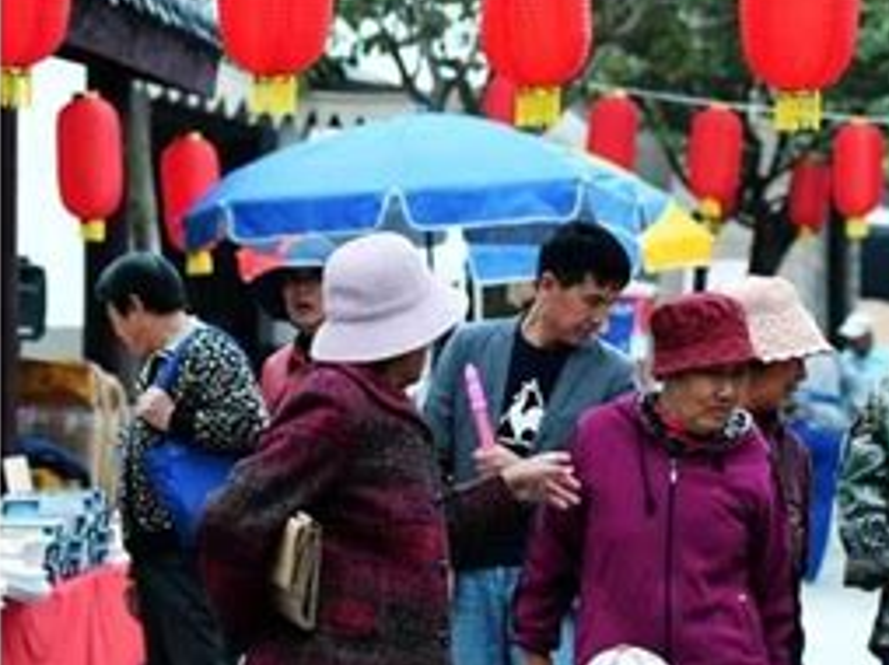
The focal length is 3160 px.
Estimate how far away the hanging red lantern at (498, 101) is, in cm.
2086.7
